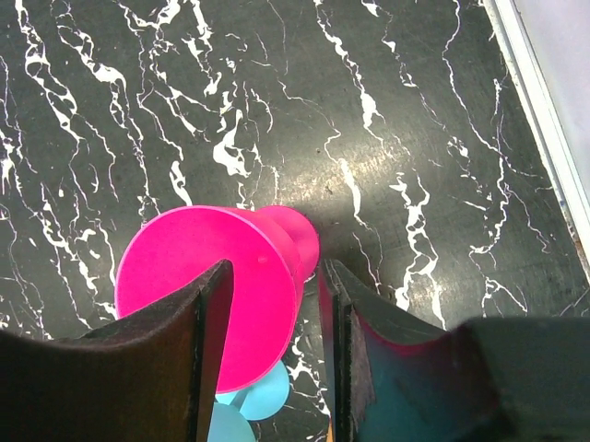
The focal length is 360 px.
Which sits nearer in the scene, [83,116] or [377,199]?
[377,199]

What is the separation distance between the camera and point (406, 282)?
30.4cm

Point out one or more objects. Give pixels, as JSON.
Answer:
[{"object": "pink glass", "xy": [180, 249]}]

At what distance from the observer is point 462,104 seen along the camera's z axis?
0.943ft

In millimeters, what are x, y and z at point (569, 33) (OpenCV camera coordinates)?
(203, -142, 267)

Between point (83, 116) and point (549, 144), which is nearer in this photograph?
point (549, 144)

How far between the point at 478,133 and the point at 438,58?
68mm

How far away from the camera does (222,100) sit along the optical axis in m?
0.32

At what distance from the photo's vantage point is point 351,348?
3.19 inches

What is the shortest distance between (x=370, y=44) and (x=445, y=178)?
12.5 centimetres

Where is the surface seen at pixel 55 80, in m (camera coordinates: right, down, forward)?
(-0.228, -0.137, 0.340)

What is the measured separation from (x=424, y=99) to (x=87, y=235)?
32.9cm

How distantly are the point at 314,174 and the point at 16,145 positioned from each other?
11.63 inches

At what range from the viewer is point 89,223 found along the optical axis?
0.34 m

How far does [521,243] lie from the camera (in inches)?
11.36

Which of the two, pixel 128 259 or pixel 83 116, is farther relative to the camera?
pixel 83 116

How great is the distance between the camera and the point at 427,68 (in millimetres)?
289

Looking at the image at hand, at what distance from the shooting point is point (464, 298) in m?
0.30
